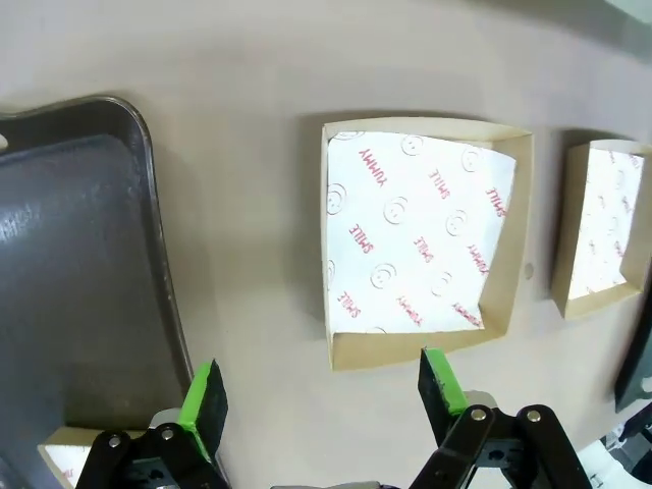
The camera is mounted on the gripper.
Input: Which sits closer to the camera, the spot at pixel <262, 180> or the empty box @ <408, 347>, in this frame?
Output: The closer one is the spot at pixel <262, 180>.
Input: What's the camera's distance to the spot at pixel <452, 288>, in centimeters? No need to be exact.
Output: Its depth is about 25 centimeters.
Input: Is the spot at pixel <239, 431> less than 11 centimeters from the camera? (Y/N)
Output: N
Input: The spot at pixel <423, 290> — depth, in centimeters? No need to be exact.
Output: Maybe 24 centimeters.
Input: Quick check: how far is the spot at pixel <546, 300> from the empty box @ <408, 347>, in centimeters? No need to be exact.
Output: roughly 14 centimeters
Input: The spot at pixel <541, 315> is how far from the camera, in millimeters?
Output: Somewhere near 281 millimeters.
